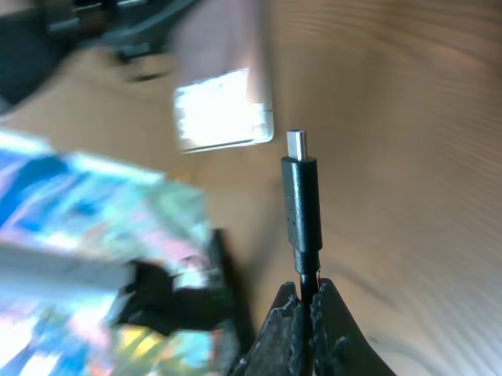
Along the tool's pointing axis, how far past the tip is the phone?
a: 4 inches
b: 2 inches
a
To point my fingers straight at the phone, up or down in my image?
a: down
b: up
b
left or right of the jaws: the phone
a: right
b: left
b
